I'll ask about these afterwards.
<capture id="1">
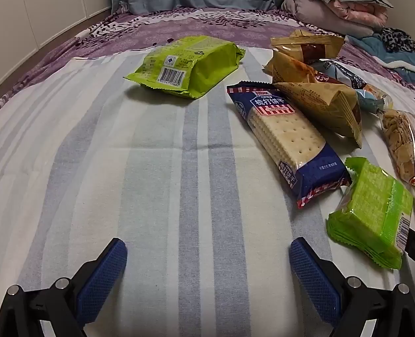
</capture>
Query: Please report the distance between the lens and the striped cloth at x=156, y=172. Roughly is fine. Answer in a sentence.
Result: From the lens, the striped cloth at x=156, y=172 is about 13 centimetres away.
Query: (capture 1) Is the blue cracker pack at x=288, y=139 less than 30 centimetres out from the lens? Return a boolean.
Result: true
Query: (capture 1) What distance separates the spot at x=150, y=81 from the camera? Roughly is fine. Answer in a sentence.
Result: The spot at x=150, y=81 has a depth from the camera of 19 centimetres.
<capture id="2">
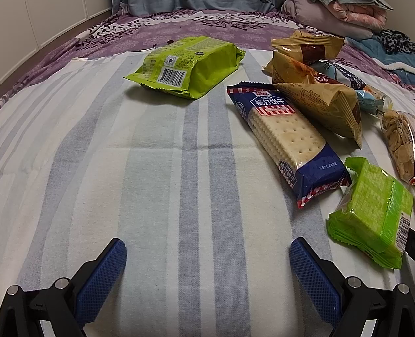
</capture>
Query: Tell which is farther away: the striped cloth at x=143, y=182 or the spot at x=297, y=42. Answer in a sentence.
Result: Ranking the striped cloth at x=143, y=182 and the spot at x=297, y=42 by depth, the farther comes out as the spot at x=297, y=42.
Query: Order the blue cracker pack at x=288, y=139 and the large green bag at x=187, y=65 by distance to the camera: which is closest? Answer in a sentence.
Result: Checking the blue cracker pack at x=288, y=139 against the large green bag at x=187, y=65, the one with less depth is the blue cracker pack.
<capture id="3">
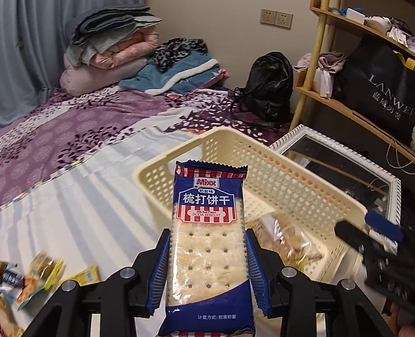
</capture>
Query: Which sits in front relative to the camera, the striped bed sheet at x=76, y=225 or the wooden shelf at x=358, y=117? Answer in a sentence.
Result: Measured from the camera, the closer of the striped bed sheet at x=76, y=225 and the wooden shelf at x=358, y=117 is the striped bed sheet.
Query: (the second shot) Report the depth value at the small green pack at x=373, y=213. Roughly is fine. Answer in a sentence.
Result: The camera sees the small green pack at x=373, y=213 at a depth of 9 centimetres.
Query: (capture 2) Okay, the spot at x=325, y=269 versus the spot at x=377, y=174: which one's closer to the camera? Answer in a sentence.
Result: Between the spot at x=325, y=269 and the spot at x=377, y=174, the one closer to the camera is the spot at x=325, y=269.
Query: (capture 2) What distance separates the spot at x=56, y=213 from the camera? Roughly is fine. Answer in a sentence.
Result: From where the picture was taken, the spot at x=56, y=213 is about 11 centimetres away.
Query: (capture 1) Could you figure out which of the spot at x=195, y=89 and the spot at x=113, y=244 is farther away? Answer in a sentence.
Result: Between the spot at x=195, y=89 and the spot at x=113, y=244, the object deeper in the scene is the spot at x=195, y=89.
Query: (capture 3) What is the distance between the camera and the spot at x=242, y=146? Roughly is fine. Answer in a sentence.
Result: The camera is separated from the spot at x=242, y=146 by 34 centimetres.
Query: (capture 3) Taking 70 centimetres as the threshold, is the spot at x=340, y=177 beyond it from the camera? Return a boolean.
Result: false
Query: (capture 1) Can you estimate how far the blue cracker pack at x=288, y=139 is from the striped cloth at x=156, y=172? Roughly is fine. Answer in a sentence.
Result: The Euclidean distance from the striped cloth at x=156, y=172 to the blue cracker pack at x=288, y=139 measures 9 centimetres.
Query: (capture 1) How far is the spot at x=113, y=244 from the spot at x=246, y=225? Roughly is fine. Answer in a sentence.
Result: From the spot at x=113, y=244 to the spot at x=246, y=225 it is 7 centimetres.
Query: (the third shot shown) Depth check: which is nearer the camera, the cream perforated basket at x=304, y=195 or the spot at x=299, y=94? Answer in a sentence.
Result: From the camera's viewpoint, the closer of the cream perforated basket at x=304, y=195 and the spot at x=299, y=94 is the cream perforated basket at x=304, y=195.
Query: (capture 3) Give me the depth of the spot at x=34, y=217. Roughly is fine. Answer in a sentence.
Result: The depth of the spot at x=34, y=217 is 31 centimetres.
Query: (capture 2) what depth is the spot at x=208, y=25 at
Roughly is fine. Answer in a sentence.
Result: The picture puts the spot at x=208, y=25 at a depth of 69 centimetres.
